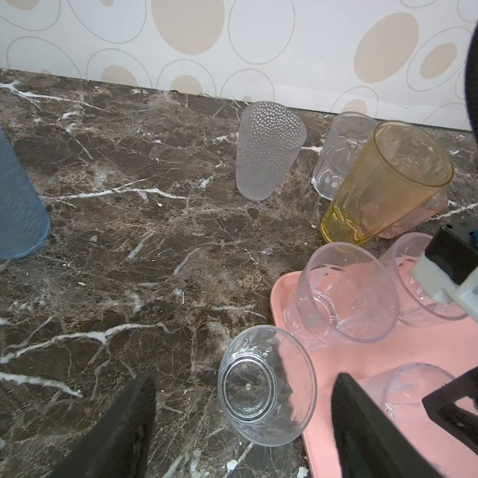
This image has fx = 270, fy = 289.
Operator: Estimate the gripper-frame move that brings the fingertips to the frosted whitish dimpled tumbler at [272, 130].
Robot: Right by 4 cm, up by 5 cm and forward by 29 cm.
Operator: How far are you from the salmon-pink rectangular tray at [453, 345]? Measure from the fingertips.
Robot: ~35 cm.
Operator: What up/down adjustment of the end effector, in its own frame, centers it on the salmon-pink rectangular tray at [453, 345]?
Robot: Down by 16 cm.
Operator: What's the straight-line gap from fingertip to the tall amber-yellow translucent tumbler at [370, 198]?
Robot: ~24 cm.
